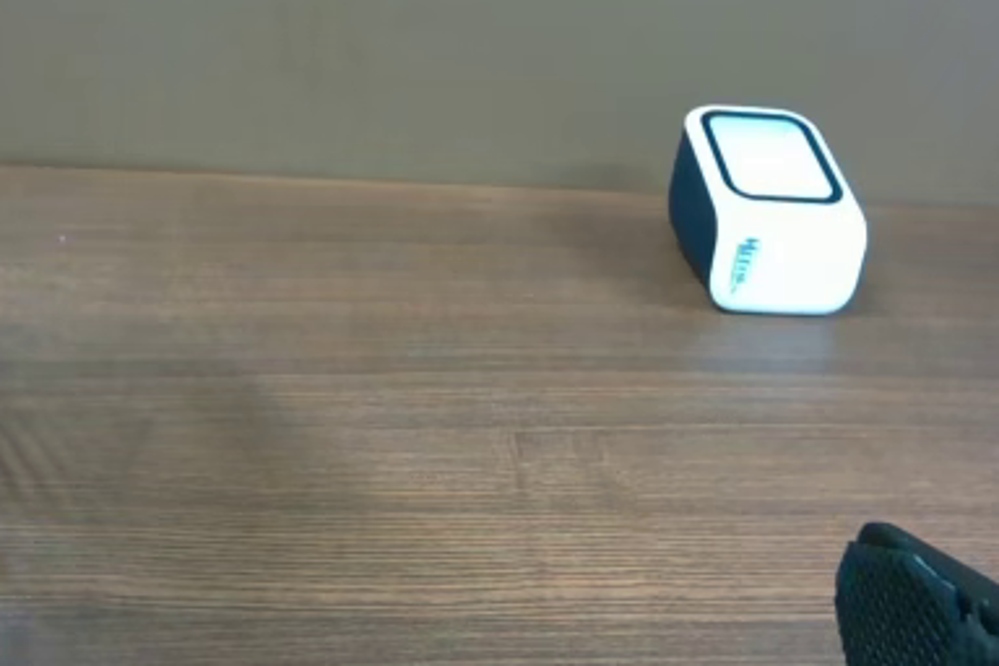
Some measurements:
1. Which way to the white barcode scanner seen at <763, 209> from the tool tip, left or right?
right
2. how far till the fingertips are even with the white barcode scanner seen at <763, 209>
371mm
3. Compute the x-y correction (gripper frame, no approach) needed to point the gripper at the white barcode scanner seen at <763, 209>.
196mm right / 103mm down
